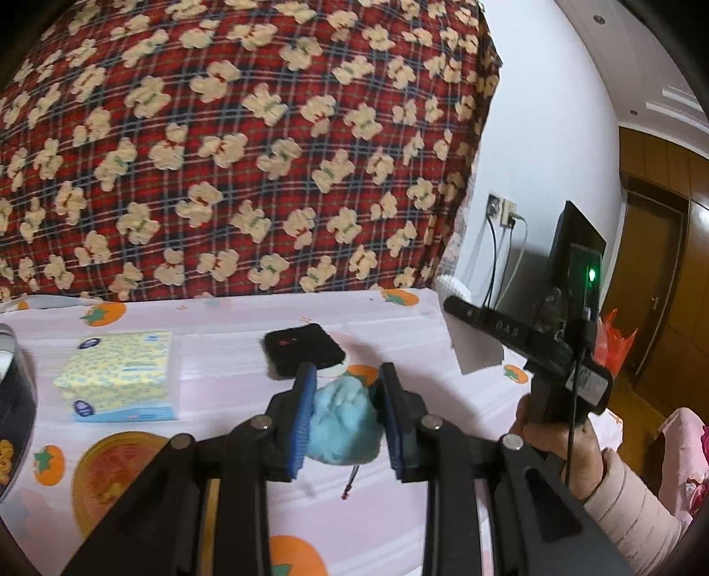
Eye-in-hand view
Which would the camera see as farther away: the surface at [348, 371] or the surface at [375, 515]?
the surface at [348, 371]
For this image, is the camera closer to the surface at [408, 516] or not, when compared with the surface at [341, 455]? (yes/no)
no
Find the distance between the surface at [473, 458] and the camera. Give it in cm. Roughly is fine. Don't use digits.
six centimetres
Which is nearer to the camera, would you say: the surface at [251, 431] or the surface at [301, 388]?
the surface at [251, 431]
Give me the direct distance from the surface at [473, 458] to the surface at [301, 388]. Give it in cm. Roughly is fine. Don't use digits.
seven centimetres
